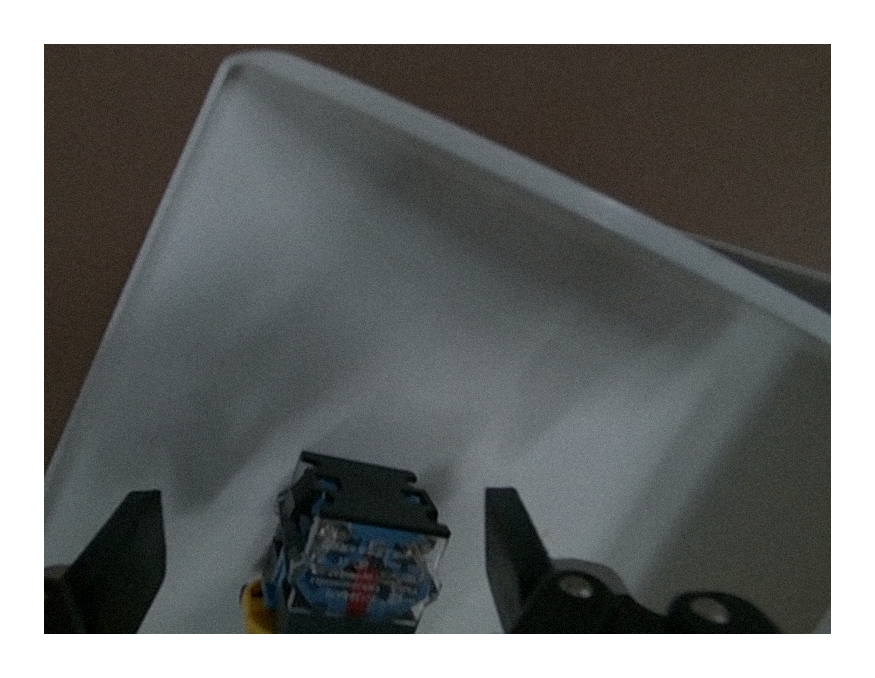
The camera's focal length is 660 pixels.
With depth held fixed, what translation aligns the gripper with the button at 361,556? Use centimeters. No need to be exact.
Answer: right: 1 cm, down: 1 cm
